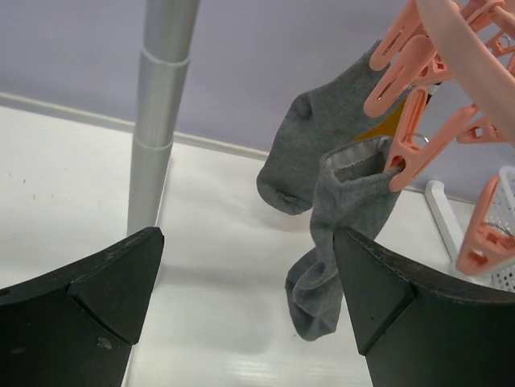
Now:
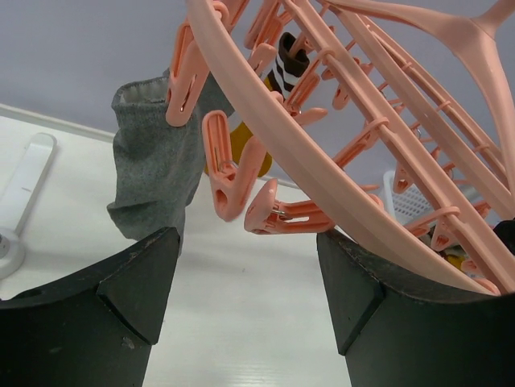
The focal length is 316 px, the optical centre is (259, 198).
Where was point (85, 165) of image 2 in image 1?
[198, 176]
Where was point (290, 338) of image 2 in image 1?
hidden
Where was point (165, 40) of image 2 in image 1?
[283, 44]
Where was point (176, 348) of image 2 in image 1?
[312, 365]
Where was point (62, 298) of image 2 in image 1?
on the gripper
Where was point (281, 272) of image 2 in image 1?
hidden
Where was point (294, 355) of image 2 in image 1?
hidden
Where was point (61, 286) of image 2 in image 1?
on the gripper
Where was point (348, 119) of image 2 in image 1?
hidden
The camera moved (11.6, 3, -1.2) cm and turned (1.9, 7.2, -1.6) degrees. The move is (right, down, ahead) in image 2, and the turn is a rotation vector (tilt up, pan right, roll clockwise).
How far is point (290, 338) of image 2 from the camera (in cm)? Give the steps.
In image 1: hidden, so can't triangulate
Depth ≈ 46.3 cm
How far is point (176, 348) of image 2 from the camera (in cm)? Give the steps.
In image 1: (312, 365)
Lens distortion: small
With the camera's turn undone = (312, 365) rotated by (-1.9, -7.2, 1.6) degrees = (268, 377)
Shift in x = 268 - 176 = 92 px
Pixels from centre = 268 - 259 = 9 px
Depth = (focal length * move right - pixels from centre * move ahead) / shift = (316 * 11.6 - 9 * (-1.2)) / 92 = (3665.6 - (-10.8)) / 92 = 3676.4 / 92 = 40.0 cm
